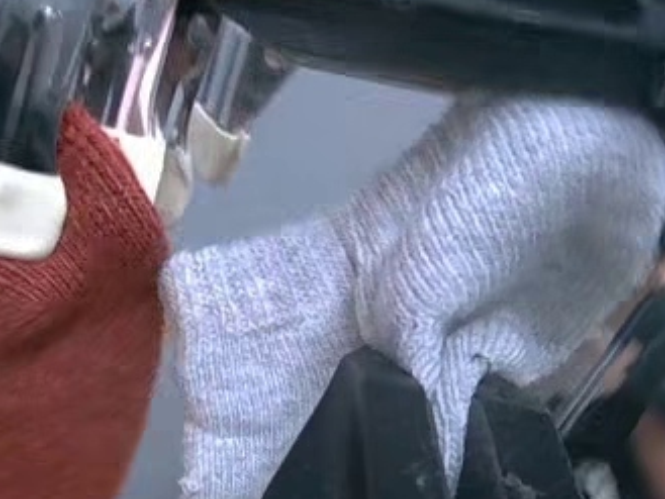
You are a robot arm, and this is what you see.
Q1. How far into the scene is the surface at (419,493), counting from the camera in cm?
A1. 6.5

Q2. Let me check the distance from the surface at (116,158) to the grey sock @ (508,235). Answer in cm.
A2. 5.3

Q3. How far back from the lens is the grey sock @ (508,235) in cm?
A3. 8.6

